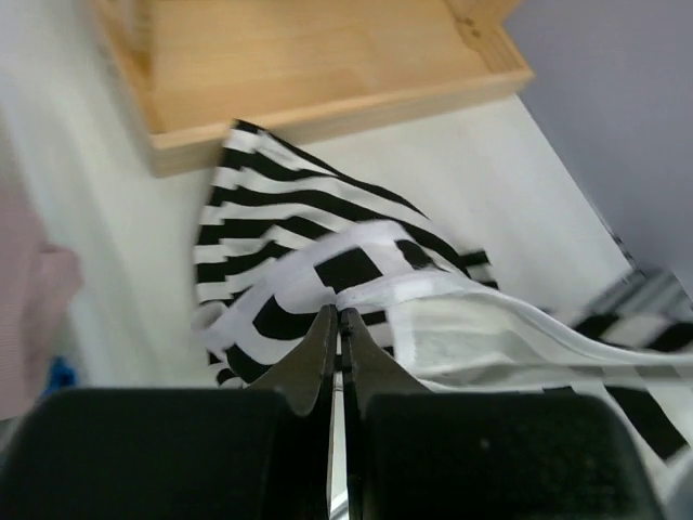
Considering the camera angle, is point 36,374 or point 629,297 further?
point 629,297

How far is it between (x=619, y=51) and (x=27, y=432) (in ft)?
2.689

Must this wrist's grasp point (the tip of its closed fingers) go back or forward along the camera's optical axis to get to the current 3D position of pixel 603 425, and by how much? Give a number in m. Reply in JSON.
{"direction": "back", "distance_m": 0.116}

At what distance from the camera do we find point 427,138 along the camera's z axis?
58.1cm

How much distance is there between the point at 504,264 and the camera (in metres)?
0.551

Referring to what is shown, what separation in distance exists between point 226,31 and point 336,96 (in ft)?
0.495

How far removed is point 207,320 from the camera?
15.03 inches

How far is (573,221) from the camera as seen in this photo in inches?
25.25

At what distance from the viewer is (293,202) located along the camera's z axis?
44.4cm

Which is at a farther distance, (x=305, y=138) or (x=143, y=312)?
(x=305, y=138)

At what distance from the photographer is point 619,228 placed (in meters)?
0.723

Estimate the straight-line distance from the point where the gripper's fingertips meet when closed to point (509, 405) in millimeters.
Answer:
116

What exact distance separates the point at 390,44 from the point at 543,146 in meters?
0.293

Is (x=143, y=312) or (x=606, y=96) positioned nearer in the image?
(x=143, y=312)

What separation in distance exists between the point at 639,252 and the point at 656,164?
0.153m

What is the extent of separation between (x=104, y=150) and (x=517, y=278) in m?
0.496

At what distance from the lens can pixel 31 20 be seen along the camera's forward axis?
42.2cm

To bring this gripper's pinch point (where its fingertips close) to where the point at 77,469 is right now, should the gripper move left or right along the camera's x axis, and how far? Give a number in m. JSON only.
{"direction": "left", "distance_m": 0.018}

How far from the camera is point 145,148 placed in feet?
1.338

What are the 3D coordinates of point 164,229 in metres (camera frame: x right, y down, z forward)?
(-0.174, -0.033, 0.398)

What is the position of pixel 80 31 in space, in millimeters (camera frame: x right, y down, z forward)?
(-280, -243, 438)

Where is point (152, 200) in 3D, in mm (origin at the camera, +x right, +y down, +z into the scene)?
(-188, -61, 403)

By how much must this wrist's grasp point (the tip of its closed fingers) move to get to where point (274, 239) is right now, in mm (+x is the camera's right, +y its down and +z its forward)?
(-73, -44, 280)

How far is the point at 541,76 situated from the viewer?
74.1 centimetres

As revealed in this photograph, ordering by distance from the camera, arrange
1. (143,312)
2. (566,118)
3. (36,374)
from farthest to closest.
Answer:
(566,118), (143,312), (36,374)

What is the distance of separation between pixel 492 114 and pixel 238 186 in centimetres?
43.9

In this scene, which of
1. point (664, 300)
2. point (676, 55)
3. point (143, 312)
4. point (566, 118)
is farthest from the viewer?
point (566, 118)
